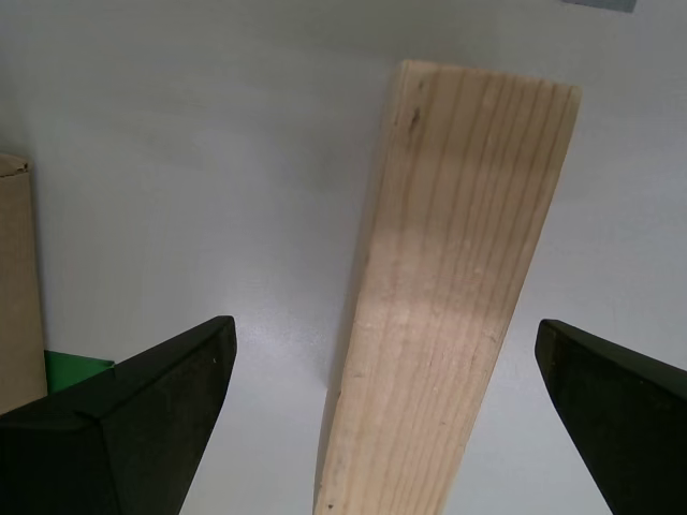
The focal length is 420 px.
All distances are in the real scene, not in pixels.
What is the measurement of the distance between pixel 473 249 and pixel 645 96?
95 millimetres

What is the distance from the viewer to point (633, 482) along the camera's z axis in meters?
0.08

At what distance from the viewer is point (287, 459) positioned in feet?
0.63

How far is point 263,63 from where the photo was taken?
0.13m

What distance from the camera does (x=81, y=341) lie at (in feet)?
0.57

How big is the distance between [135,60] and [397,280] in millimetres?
114

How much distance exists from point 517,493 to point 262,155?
0.19 metres

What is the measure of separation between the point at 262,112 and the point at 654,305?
0.526ft

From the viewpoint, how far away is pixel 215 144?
0.468ft

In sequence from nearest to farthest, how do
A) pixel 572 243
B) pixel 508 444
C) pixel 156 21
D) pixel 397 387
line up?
pixel 397 387, pixel 156 21, pixel 572 243, pixel 508 444

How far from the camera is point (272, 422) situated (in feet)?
0.60

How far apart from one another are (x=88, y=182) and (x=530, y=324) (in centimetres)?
17.3

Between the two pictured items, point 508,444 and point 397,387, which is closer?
point 397,387

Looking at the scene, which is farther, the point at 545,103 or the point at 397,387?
the point at 397,387

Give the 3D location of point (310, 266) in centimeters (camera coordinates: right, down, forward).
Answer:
(-1.6, 0.2, 15.8)

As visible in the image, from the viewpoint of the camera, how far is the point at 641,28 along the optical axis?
0.413 ft

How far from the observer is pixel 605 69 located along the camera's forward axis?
130 millimetres

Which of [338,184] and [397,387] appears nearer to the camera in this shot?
[397,387]

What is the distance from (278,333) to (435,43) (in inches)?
4.64

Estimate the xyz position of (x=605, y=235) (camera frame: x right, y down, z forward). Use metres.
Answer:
(0.091, -0.009, 0.149)

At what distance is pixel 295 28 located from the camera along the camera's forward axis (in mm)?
129

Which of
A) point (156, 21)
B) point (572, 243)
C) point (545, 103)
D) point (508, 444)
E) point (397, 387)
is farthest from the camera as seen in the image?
point (508, 444)

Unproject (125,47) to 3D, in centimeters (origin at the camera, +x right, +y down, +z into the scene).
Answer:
(-7.3, -6.8, 13.3)
